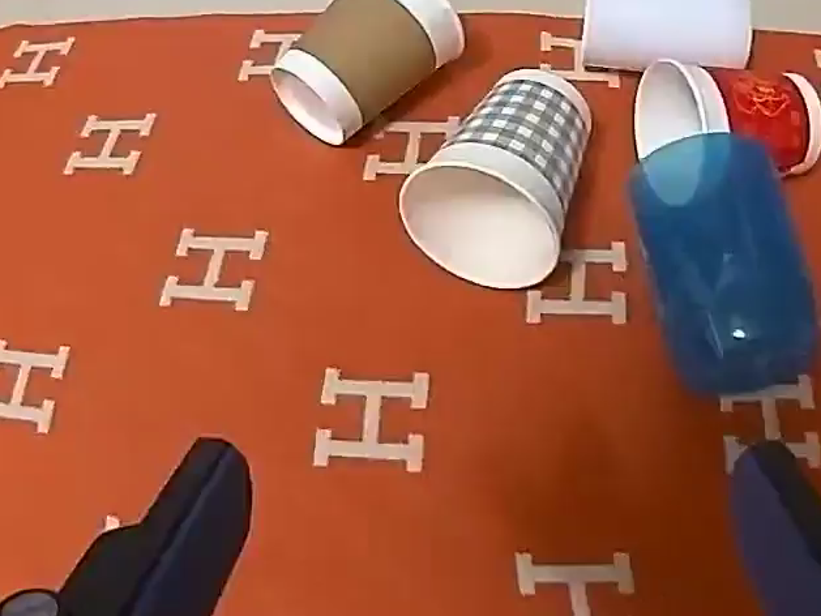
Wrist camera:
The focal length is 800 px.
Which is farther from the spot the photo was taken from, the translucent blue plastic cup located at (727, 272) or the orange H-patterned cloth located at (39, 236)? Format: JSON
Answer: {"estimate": "orange H-patterned cloth"}
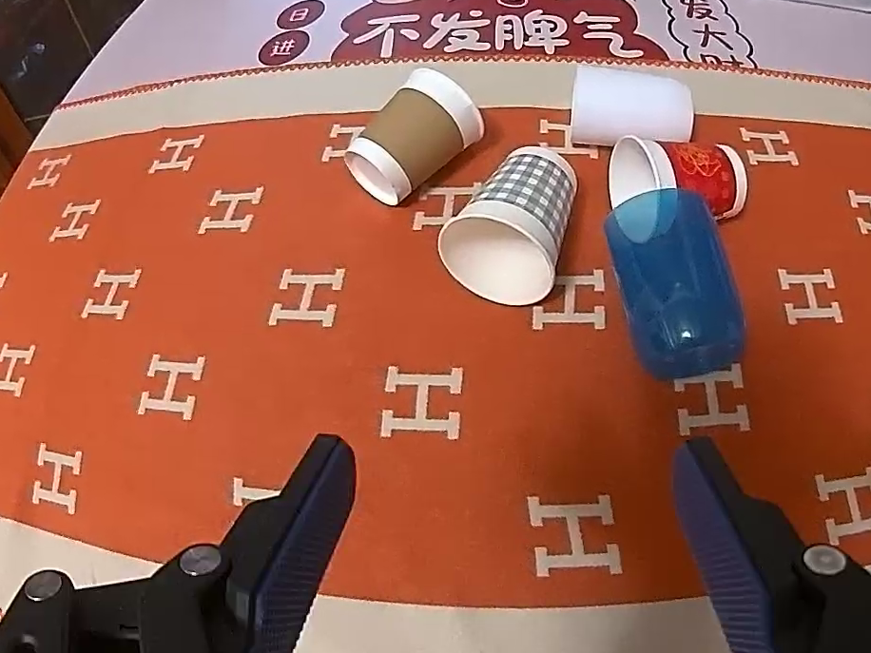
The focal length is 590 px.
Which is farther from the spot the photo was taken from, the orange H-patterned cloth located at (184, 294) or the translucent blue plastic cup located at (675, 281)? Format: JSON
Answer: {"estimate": "orange H-patterned cloth"}
